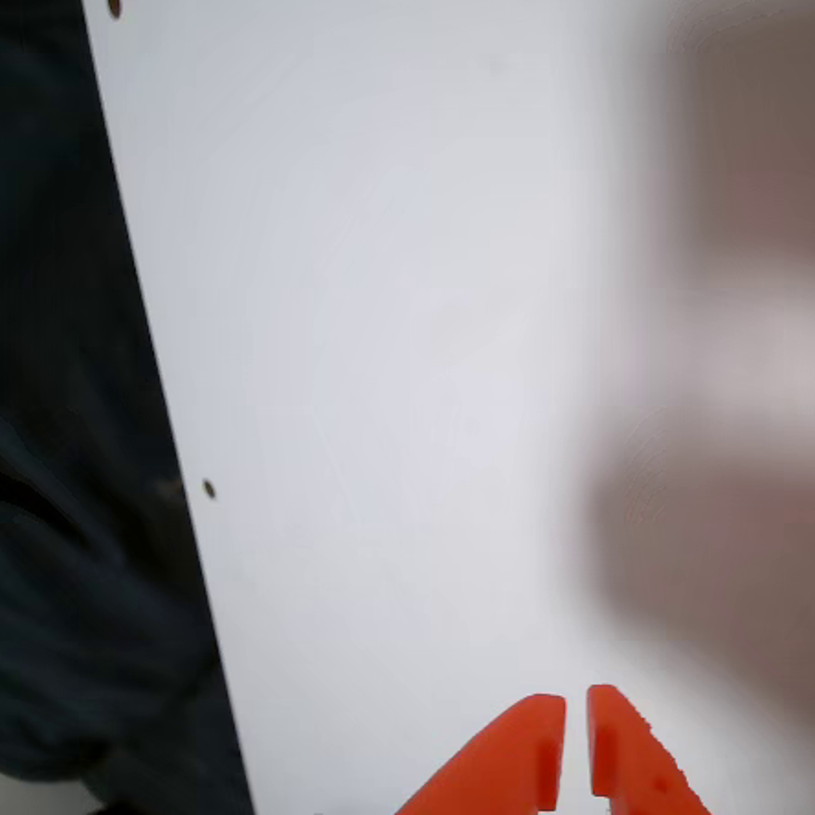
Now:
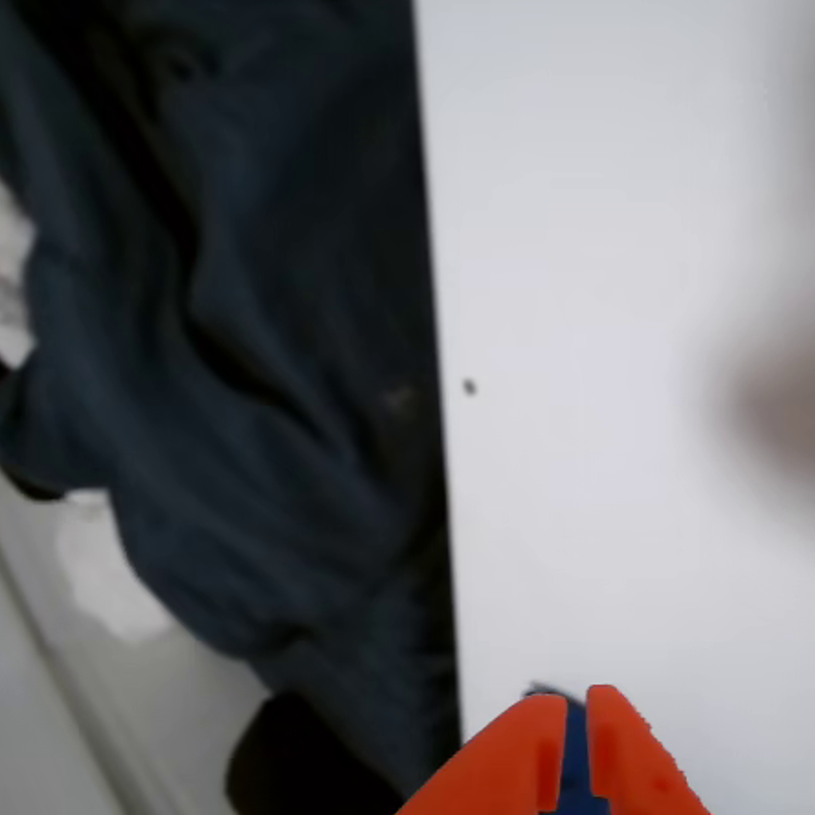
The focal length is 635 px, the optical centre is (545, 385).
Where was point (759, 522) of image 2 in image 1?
[508, 647]
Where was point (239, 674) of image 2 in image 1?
[66, 784]
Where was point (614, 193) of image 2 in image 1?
[313, 285]
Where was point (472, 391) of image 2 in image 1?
[214, 496]
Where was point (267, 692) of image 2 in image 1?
[99, 804]
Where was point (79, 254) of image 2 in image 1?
out of view
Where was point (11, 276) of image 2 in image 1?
out of view
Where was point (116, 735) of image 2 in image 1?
out of view
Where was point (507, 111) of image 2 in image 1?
[193, 187]
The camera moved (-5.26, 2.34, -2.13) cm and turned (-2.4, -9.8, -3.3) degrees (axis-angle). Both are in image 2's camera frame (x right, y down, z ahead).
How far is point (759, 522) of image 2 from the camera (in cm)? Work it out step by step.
Match in image 1: (508, 647)
Lens distortion: small
Corrected for the turn = (508, 647) rotated by (2.4, 9.8, 3.3) degrees = (603, 618)
Shift in x = 603 - 759 = -156 px
Pixels from centre = 603 - 545 = 58 px
Depth = (focal length * move right - pixels from centre * move ahead) / shift = (635 * (-5.26) - 58 * (-2.13)) / (-156) = (-3340.1 - (-123.54)) / (-156) = -3216.56 / (-156) = 20.6 cm
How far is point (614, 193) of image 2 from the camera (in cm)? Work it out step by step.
Match in image 1: (313, 285)
Lens distortion: small
Corrected for the turn = (313, 285) rotated by (2.4, 9.8, 3.3) degrees = (435, 253)
Shift in x = 435 - 614 = -179 px
Pixels from centre = 435 - 545 = -110 px
Depth = (focal length * move right - pixels from centre * move ahead) / shift = (635 * (-5.26) - (-110) * (-2.13)) / (-179) = (-3340.1 - 234.3) / (-179) = -3574.4 / (-179) = 20.0 cm
